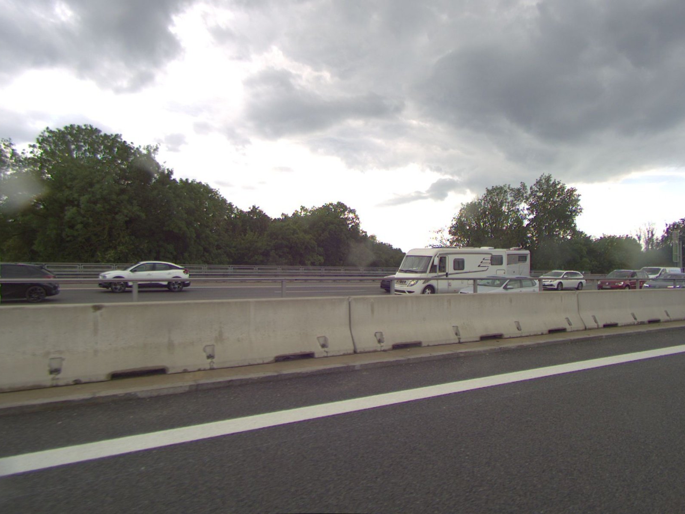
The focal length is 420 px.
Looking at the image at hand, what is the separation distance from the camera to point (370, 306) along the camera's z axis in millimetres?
6759

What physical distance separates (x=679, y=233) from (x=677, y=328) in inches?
2996

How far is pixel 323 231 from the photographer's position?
3020 inches

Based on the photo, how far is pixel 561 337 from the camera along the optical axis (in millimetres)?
8302

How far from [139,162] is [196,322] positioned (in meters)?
43.5

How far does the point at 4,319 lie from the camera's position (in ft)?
14.1

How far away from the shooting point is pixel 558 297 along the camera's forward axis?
30.7 ft

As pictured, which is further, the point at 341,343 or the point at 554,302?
the point at 554,302

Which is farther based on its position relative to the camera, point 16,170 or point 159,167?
point 159,167

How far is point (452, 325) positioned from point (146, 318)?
507 cm

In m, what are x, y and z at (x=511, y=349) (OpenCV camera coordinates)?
(2.85, 1.50, 7.22)

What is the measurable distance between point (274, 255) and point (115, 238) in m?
26.8

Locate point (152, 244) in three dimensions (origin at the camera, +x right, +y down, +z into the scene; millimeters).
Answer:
(-22043, -1365, 47921)

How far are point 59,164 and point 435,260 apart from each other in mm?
40005

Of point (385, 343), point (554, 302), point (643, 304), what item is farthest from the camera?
point (643, 304)

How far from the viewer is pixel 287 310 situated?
19.6 ft

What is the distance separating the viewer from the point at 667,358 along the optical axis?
6997 mm

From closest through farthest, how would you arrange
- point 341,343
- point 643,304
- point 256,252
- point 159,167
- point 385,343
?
point 341,343
point 385,343
point 643,304
point 159,167
point 256,252

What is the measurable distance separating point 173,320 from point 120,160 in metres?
43.9

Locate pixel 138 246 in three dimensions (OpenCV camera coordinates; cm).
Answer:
(-2247, -105, 4552)

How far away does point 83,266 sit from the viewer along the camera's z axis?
2598cm

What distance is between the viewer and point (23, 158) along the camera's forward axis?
44.8m
